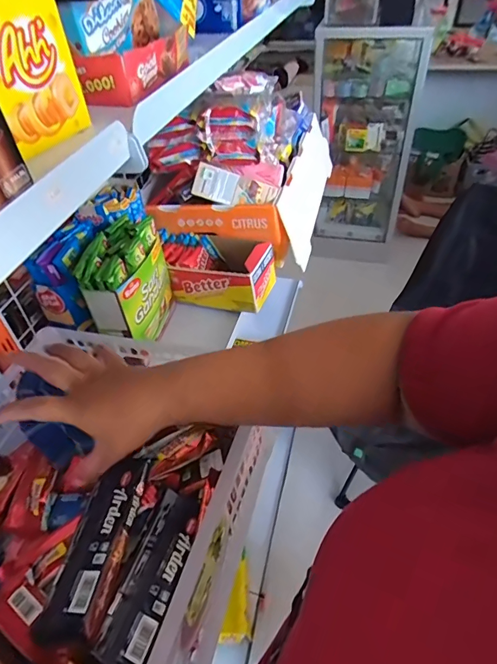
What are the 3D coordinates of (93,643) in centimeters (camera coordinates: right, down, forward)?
(-11.9, 23.9, 33.4)

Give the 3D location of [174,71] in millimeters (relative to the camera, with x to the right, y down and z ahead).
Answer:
(-78, -275, 459)

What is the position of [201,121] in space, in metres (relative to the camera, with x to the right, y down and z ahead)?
(-0.081, -0.362, 0.751)

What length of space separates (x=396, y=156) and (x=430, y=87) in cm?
46.4

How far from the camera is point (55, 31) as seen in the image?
320mm

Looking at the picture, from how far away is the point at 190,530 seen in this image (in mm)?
434

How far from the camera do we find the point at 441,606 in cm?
22.5

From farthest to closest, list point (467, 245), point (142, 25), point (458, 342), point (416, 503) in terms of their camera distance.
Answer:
1. point (467, 245)
2. point (142, 25)
3. point (458, 342)
4. point (416, 503)

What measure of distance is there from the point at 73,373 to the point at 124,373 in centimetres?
5.3

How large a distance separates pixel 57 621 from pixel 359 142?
6.975ft

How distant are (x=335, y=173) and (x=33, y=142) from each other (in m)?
2.163

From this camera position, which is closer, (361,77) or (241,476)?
(241,476)

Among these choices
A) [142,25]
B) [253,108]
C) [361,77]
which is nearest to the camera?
[142,25]

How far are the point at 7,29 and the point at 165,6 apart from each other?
29.6 cm

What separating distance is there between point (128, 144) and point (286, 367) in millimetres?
230

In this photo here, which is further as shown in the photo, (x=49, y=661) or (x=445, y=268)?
(x=445, y=268)

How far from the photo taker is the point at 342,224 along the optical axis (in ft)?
7.840

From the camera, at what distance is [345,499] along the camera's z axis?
1438mm

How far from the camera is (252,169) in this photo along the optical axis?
31.58 inches

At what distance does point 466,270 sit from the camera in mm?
1153

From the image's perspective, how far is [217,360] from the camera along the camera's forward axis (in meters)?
0.394

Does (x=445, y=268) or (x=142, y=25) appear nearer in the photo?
(x=142, y=25)

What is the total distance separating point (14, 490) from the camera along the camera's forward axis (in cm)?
46.9
